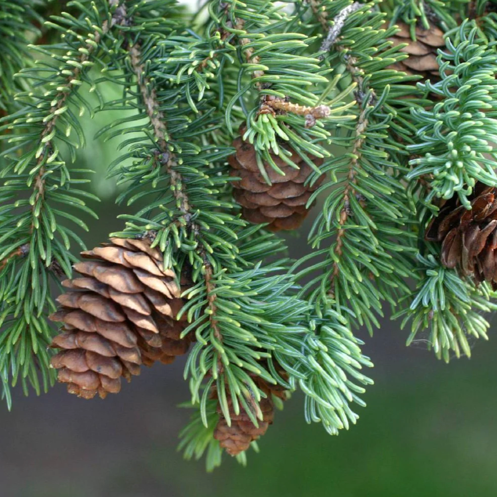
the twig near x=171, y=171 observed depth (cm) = 24.2
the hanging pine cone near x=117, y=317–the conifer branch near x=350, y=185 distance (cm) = 7.9
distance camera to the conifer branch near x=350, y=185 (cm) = 24.0
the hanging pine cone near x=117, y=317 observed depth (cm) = 22.2
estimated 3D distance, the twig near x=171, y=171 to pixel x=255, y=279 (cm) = 4.1
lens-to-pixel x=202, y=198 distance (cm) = 24.1
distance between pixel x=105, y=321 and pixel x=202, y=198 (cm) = 4.7
